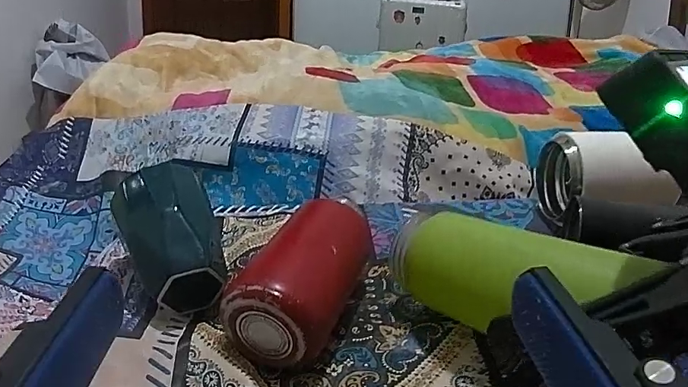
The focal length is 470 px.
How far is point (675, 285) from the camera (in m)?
0.117
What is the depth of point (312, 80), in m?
0.720
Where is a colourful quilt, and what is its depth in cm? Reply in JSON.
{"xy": [469, 80], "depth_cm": 86.2}
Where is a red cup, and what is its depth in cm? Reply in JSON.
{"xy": [294, 286], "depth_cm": 22.3}
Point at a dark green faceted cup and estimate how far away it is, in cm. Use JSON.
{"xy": [164, 241], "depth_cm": 26.7}
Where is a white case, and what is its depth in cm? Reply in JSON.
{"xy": [420, 20], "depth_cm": 178.2}
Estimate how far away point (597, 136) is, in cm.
35.1
